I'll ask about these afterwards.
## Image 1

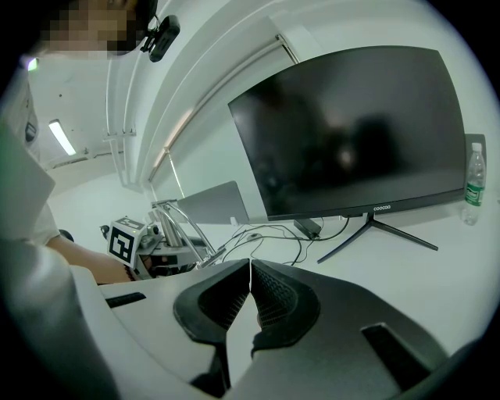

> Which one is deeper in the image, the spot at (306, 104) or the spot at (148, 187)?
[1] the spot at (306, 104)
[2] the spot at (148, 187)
2
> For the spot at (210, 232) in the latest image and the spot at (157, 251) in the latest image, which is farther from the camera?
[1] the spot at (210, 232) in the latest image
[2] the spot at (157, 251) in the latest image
1
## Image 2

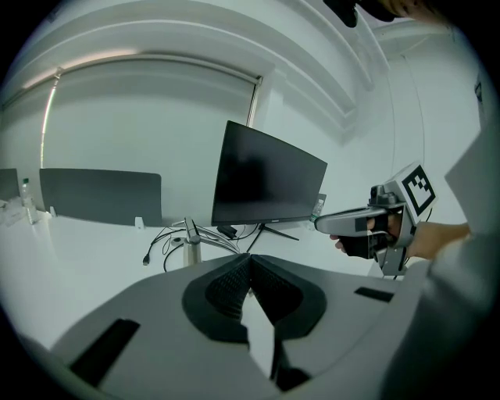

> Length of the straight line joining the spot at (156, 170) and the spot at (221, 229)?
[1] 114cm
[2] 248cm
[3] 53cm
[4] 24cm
3
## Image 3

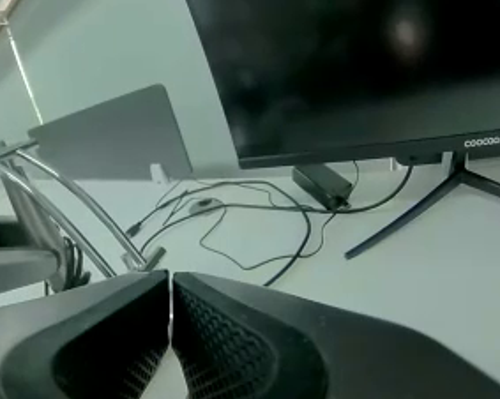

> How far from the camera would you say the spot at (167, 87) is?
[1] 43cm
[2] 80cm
2
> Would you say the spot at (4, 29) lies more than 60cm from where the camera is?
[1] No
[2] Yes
2
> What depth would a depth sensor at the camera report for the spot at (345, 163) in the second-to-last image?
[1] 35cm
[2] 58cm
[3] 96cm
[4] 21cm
3
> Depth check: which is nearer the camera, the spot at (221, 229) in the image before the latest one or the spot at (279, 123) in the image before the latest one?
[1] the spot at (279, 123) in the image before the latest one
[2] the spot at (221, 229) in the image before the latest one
2
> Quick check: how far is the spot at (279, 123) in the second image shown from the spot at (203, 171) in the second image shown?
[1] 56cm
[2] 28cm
1
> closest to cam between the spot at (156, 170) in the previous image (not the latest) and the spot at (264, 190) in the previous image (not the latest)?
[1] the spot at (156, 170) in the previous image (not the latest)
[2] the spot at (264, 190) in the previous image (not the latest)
2
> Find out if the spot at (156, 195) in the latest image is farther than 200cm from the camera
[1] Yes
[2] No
2
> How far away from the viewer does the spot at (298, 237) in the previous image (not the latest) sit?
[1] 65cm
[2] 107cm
1
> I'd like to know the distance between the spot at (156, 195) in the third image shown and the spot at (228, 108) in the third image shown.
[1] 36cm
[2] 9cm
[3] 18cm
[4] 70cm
1
